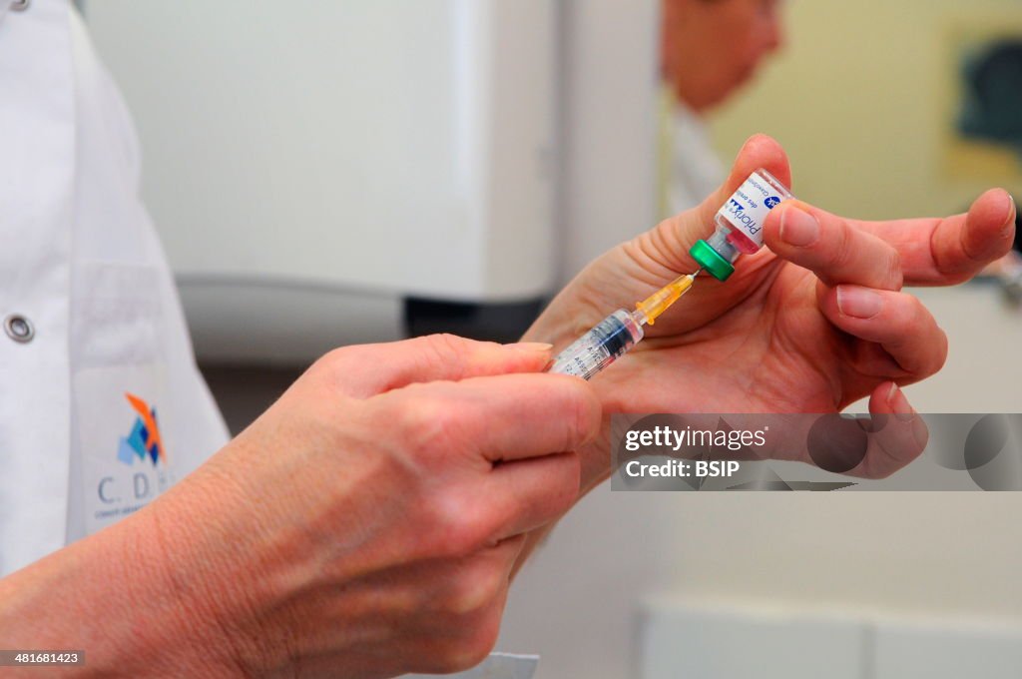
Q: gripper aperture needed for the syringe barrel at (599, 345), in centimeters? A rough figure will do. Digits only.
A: 1
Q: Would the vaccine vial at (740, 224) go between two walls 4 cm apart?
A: yes
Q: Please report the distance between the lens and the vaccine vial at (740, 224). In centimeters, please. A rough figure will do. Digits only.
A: 40
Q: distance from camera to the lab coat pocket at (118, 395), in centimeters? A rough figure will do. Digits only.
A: 50
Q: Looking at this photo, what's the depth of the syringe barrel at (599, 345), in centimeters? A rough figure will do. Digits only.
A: 40
